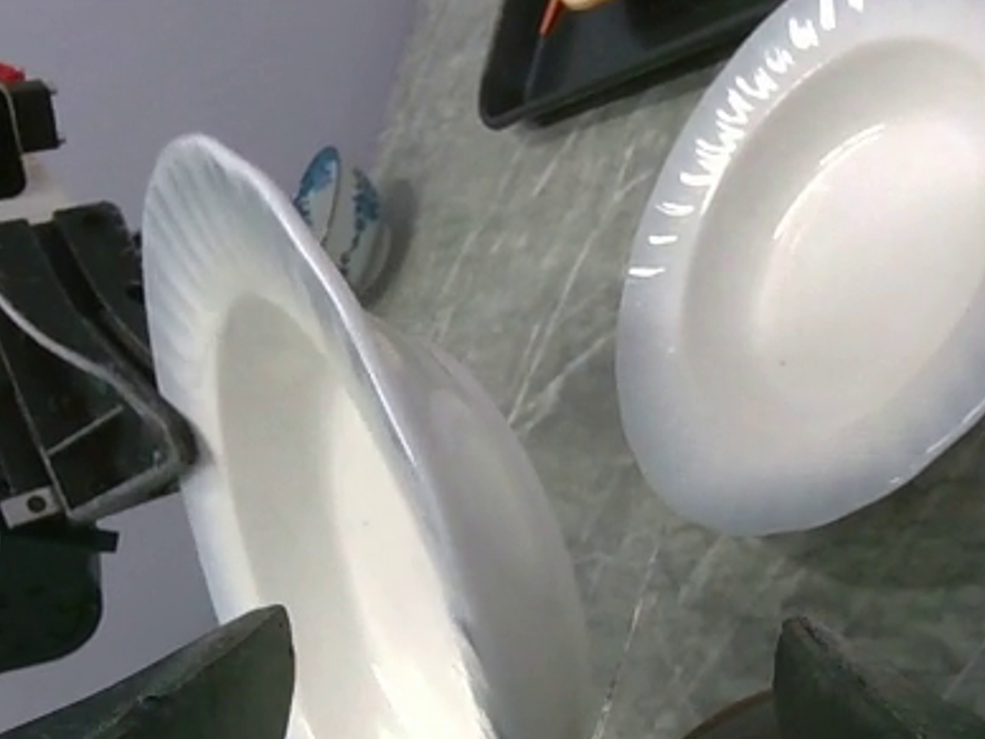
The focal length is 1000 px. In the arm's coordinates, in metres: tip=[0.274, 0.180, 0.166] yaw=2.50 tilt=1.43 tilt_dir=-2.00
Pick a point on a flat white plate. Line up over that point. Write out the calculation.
Flat white plate: at (874, 212)
Spot straight below the gripper: (527, 634)
Error right in the image ≈ -0.026 m, after correcting for the viewing angle (in raw pixels, the point is right of the landing spot)
Error up in the image ≈ 0.172 m
Image right, in the arm's axes = (cos(yaw), sin(yaw)) = (cos(2.50), sin(2.50)) = (-0.801, 0.598)
Image up, in the arm's axes = (-sin(yaw), cos(yaw)) = (-0.598, -0.801)
Move = error right * image right + error up * image up = -0.026 * (-0.801, 0.598) + 0.172 * (-0.598, -0.801) = (-0.082, -0.153) m
Target = tip + move = (0.274, 0.180) + (-0.082, -0.153) = (0.192, 0.027) m
Length of the move = sqrt((-0.082)^2 + (-0.153)^2) = 0.174 m
Lined up already (within 0.02 m)? 0.174 >= 0.02, so no
